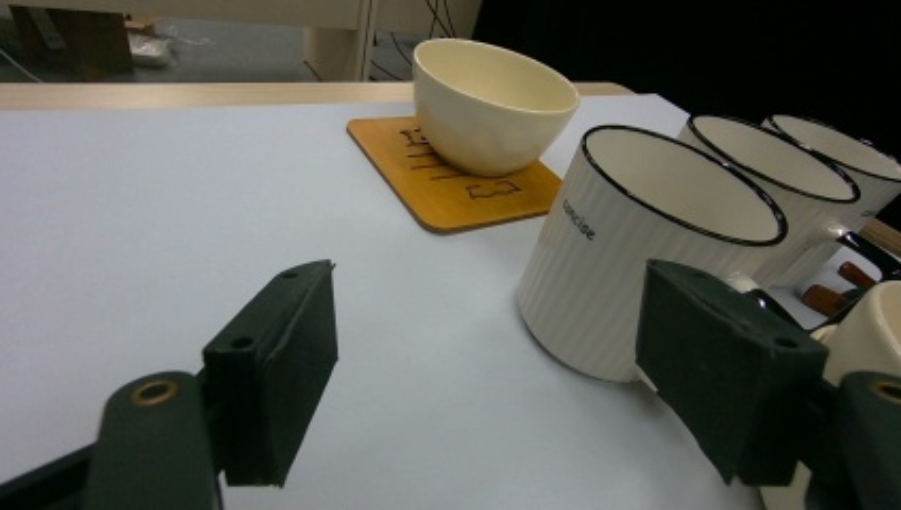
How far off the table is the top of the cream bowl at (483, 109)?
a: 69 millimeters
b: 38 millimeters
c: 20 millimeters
a

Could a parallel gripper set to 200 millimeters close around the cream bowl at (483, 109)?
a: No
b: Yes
b

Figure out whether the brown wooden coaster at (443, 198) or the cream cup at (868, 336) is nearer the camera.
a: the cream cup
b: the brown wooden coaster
a

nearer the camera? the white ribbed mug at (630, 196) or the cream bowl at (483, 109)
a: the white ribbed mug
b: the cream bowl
a

